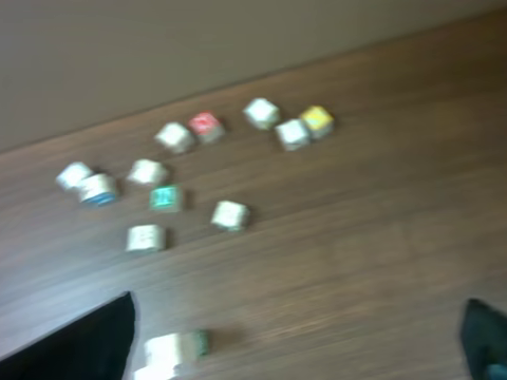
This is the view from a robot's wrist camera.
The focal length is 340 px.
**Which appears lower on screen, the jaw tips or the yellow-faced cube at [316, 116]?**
the jaw tips

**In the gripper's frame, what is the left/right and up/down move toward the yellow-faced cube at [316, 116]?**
right: 2.4 cm, down: 3.9 cm

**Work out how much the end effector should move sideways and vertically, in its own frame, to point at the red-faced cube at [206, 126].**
left: 13.7 cm, down: 5.3 cm

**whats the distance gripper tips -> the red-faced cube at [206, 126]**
roughly 44.6 cm

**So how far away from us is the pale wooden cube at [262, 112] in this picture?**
roughly 50.2 cm

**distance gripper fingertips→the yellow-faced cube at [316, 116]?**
roughly 42.2 cm

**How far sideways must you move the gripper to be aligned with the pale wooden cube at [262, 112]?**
left: 5.5 cm

